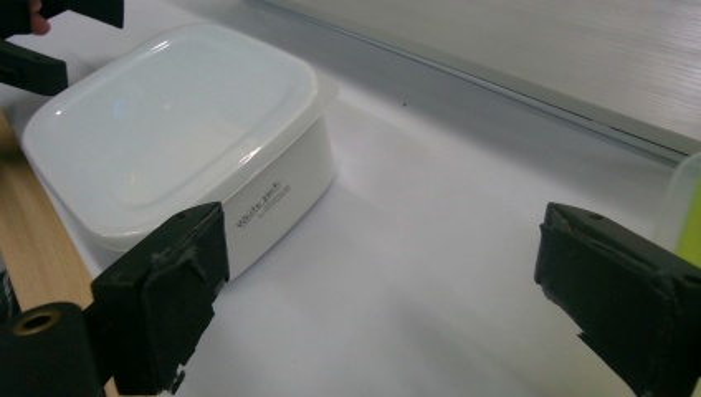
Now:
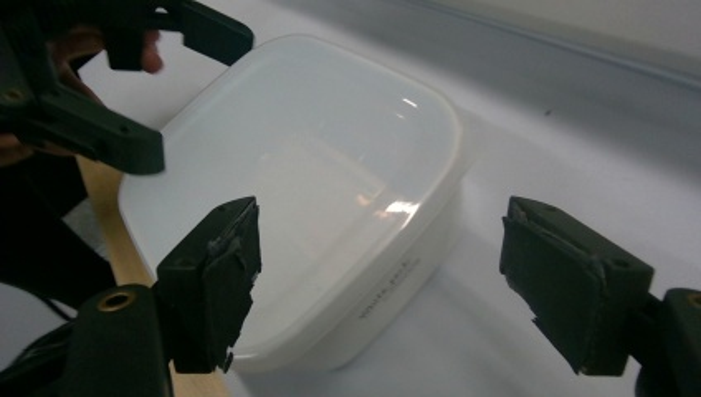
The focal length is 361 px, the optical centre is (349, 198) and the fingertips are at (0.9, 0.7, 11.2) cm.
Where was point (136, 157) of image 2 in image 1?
[43, 78]
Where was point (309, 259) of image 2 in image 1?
[190, 171]
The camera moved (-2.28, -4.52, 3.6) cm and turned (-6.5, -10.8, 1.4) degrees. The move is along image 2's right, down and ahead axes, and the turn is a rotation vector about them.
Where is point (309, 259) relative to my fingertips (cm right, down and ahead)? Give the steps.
Same point in image 1: (190, 171)
Lens distortion: small
Without the rotation = (190, 171) rotated by (6.5, 10.8, -1.4) degrees = (263, 135)
Parallax in y = 135 − 259 = -124 px
Pixels from centre = 135 − 198 = -63 px
Depth = (focal length × move down − pixels from centre × move ahead) ÷ parallax = (361 × (-4.52) − (-63) × 3.6) ÷ (-124) = (-1631.72 − (-226.8)) ÷ (-124) = -1404.92 ÷ (-124) = 11.3 cm
Right of the camera = (x − centre x) × depth ÷ focal length = (309 − 349) × 11.3 ÷ 361 = -1.3 cm
Down from the camera = (y − centre y) × depth ÷ focal length = (259 − 198) × 11.3 ÷ 361 = 1.9 cm
From the fingertips = (right, down, depth) − fingertips = (-1.3, 1.9, 11.3) − (0.9, 0.7, 11.2) = (-2.2, 1.2, 0.1) cm
Is that point where the fingertips would close? maybe
